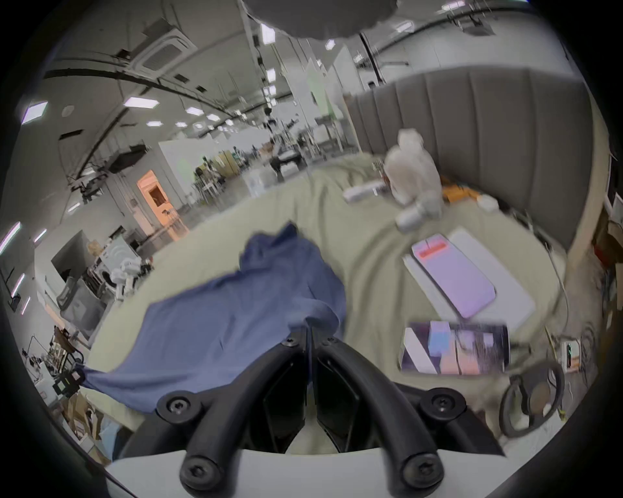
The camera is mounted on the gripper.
| depth to the point at (315, 285) | 32.7cm |
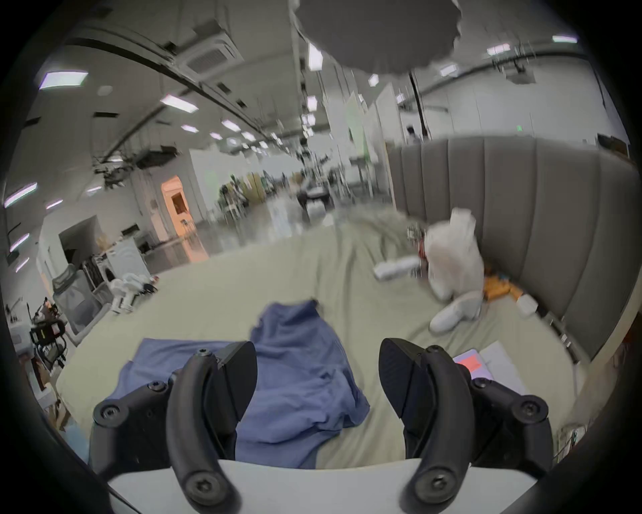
| depth to the point at (328, 305) | 46.2cm |
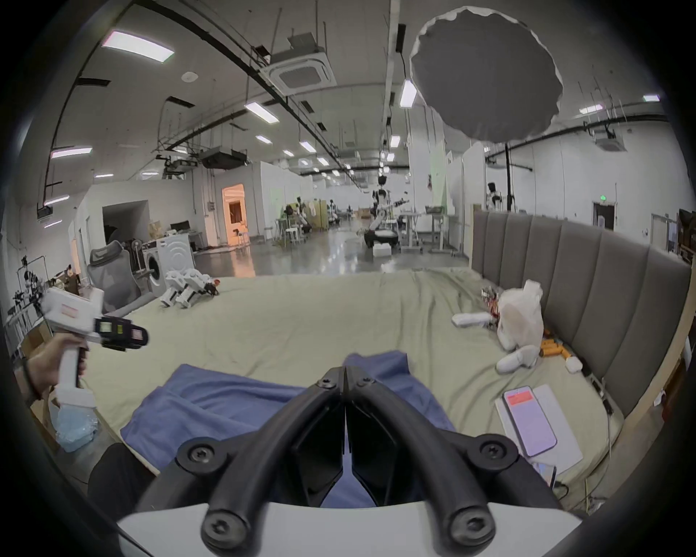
| depth to the point at (282, 156) | 673.2cm |
